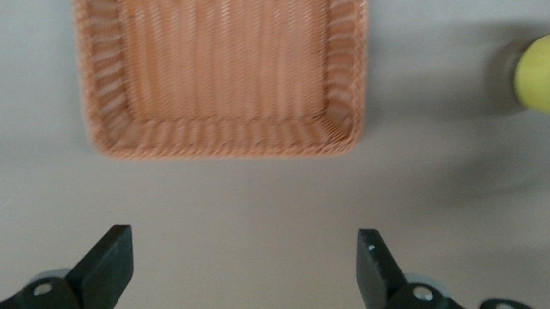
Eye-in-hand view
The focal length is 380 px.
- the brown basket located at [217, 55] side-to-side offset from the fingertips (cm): left 6.0
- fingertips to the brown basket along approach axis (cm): 36.3
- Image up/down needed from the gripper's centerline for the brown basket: up
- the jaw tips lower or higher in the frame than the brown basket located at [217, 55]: lower
